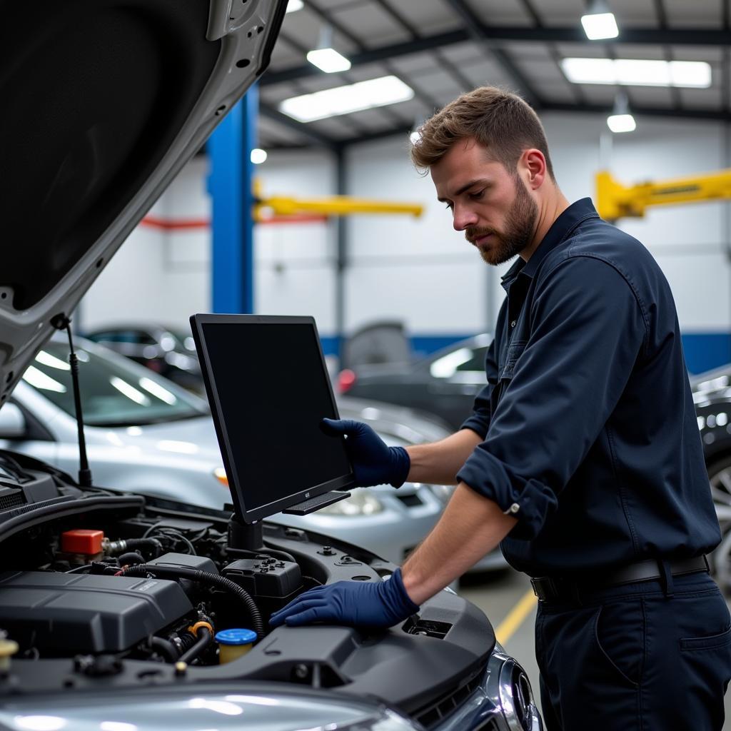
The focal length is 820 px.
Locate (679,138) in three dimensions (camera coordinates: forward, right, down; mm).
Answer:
(14242, 5426, -3932)

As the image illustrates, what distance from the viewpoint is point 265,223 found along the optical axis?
1747 centimetres

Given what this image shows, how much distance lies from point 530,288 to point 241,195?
4.72 m

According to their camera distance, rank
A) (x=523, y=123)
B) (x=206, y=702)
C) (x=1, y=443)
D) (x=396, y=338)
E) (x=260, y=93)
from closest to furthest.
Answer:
1. (x=206, y=702)
2. (x=523, y=123)
3. (x=1, y=443)
4. (x=396, y=338)
5. (x=260, y=93)

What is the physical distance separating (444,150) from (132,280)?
17.6m

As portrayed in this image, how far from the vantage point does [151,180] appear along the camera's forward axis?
73.7 inches

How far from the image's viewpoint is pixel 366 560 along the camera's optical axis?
193 cm

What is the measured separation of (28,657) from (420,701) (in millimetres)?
605

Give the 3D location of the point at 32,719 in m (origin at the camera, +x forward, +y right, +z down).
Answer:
(1.05, -0.42, 0.45)

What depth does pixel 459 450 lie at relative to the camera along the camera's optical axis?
6.63 feet

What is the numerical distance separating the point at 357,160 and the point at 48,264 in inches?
616

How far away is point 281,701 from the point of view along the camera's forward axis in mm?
1126

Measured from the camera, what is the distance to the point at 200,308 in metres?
18.8

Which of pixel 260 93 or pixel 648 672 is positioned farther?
pixel 260 93

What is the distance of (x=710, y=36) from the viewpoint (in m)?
10.0

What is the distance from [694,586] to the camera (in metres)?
1.54

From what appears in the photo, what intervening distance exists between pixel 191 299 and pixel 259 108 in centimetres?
619

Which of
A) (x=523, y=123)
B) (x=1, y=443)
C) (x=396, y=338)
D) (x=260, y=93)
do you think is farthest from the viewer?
(x=260, y=93)

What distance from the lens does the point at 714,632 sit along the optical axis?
60.8 inches

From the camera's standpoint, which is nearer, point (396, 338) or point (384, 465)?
point (384, 465)

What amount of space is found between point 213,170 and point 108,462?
3358mm

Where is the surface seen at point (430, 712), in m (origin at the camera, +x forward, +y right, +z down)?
(1.30, 0.10, 0.55)

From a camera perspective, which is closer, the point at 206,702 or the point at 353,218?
the point at 206,702
